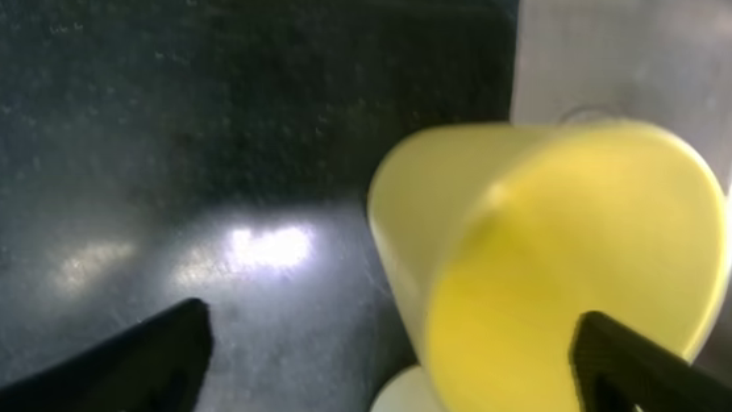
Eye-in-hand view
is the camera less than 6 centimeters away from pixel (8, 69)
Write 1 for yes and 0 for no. 0
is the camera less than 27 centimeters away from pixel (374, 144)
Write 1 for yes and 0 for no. 1
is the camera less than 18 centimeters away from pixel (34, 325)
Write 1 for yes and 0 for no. 1
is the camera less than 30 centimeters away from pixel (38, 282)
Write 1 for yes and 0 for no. 1
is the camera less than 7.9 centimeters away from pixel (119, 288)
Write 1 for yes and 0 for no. 0
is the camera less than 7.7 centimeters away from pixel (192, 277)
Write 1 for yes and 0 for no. 0
